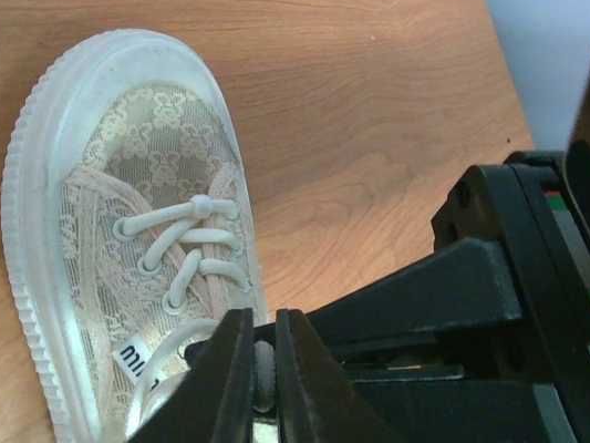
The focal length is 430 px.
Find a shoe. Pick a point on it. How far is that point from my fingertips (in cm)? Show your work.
Where the fingertips would meet: at (265, 335), depth ≈ 9.5 cm
Shoe: at (130, 249), depth ≈ 15.5 cm
Forward = object depth − fingertip depth = 15.5 − 9.5 = 6.0 cm
Right of the fingertips ≈ -4.8 cm
Down from the fingertips ≈ -0.9 cm
Straight-line distance = √(forward² + right² + down²) = √(6.0² + (-4.8)² + (-0.9)²) = 7.7 cm
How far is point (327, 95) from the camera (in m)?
0.316
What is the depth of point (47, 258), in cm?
14.8
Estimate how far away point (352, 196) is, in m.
0.312
